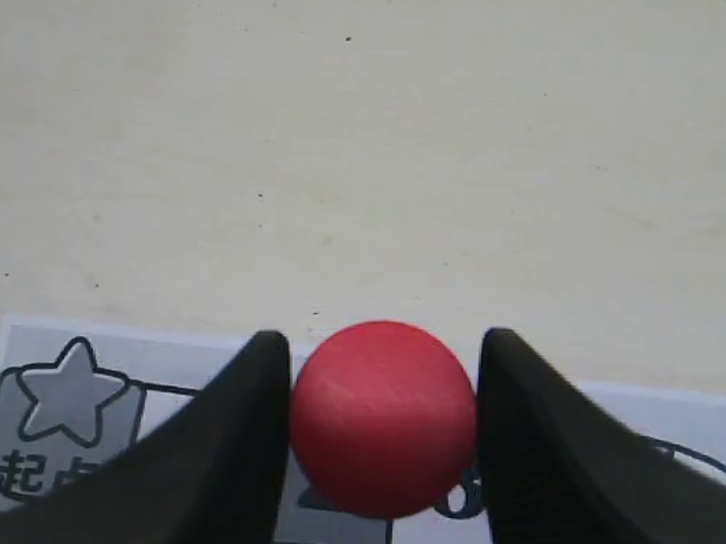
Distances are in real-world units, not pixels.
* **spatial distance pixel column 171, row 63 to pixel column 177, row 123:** 3.1 centimetres
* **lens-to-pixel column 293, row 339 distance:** 25.6 centimetres
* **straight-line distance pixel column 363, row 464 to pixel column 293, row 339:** 14.2 centimetres
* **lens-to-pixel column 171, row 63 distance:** 29.3 centimetres
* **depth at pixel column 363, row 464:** 11.7 centimetres
